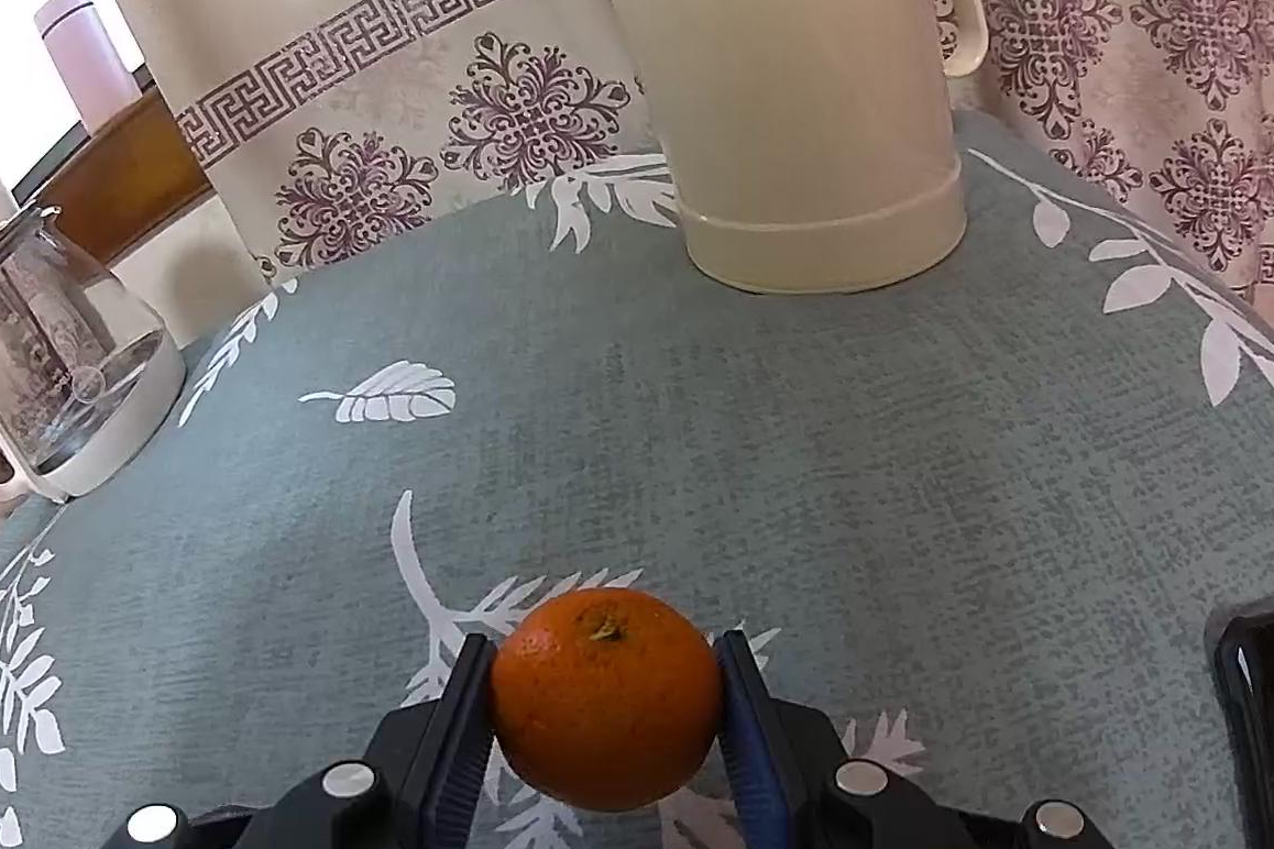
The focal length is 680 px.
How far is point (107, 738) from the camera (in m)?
0.19
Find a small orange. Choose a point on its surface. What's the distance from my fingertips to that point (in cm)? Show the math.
Where the fingertips would meet: at (610, 664), depth ≈ 12.9 cm
Small orange: at (607, 687), depth ≈ 9.8 cm
Forward = object depth - fingertip depth = 9.8 - 12.9 = -3.1 cm
Right of the fingertips ≈ -0.1 cm
Down from the fingertips ≈ -0.5 cm
Distance = sqrt(forward^2 + right^2 + down^2) = sqrt((-3.1)^2 + (-0.1)^2 + (-0.5)^2) = 3.1 cm
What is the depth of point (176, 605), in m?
0.23
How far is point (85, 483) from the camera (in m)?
0.36
